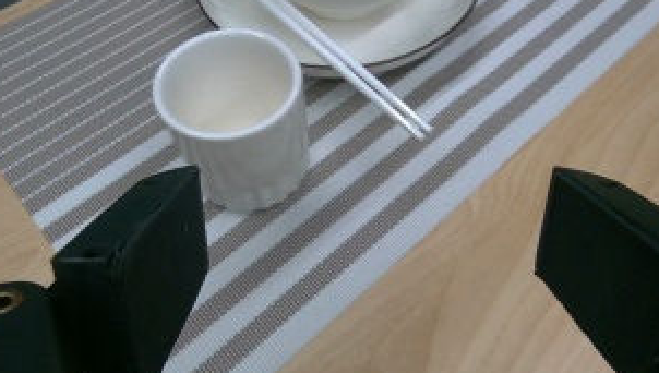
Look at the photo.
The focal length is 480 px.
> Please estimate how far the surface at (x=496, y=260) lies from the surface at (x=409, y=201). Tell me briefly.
As the crow flies, the surface at (x=496, y=260) to the surface at (x=409, y=201) is 5.4 cm.
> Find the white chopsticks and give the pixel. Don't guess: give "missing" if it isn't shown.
(x=324, y=44)
